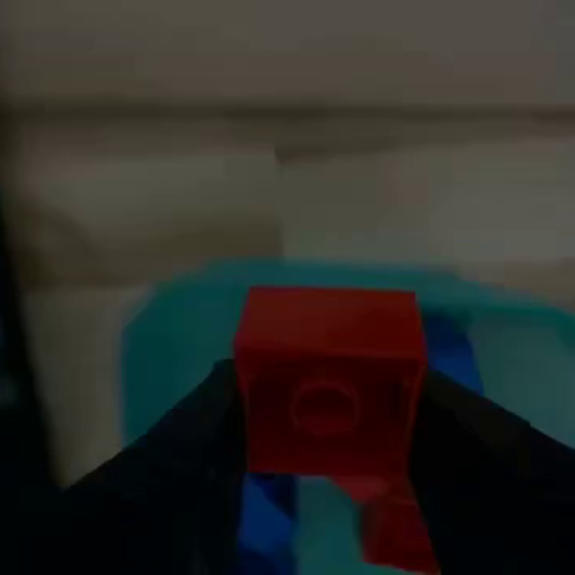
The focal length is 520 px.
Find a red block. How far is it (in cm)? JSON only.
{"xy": [329, 342], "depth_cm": 8.6}
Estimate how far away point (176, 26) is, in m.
0.172
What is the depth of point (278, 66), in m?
0.176
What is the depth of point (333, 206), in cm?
19.0
